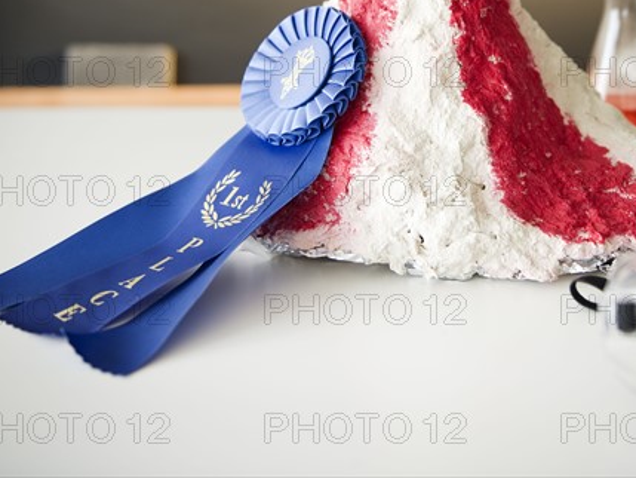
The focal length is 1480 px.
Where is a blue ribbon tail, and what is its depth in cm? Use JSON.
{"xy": [183, 299], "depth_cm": 96.0}
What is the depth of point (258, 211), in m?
1.01
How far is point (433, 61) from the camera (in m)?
1.04
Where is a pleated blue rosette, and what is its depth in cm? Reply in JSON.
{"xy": [303, 76], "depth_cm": 105.3}
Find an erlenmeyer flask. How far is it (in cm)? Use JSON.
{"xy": [633, 60], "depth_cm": 137.5}
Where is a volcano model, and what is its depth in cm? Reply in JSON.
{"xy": [466, 122], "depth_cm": 103.6}
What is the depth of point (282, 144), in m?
1.06
